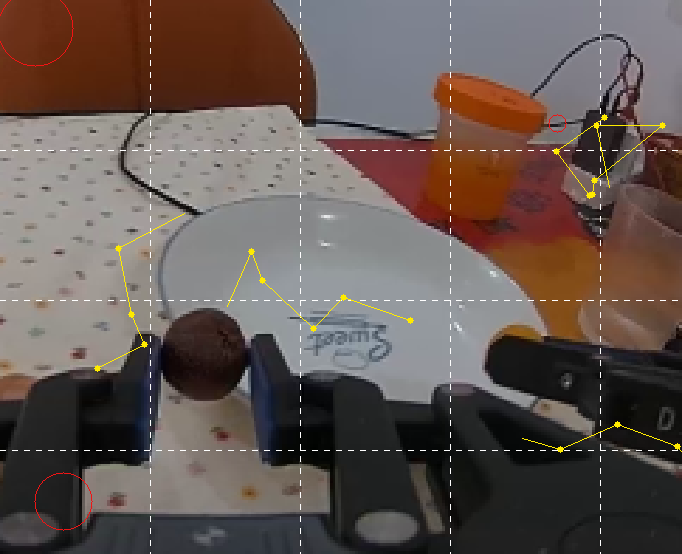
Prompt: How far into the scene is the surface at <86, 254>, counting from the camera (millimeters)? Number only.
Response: 337

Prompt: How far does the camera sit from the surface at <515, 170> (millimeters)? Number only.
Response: 526

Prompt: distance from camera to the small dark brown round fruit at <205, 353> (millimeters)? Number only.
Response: 138

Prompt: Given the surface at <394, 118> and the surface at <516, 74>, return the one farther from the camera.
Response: surface at <394, 118>

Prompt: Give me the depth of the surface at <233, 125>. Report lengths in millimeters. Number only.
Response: 572

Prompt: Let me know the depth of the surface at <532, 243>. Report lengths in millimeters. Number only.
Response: 525

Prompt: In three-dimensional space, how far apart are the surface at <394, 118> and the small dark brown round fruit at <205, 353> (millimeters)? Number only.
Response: 1217

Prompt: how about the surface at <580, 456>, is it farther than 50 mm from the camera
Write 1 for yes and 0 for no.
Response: 1

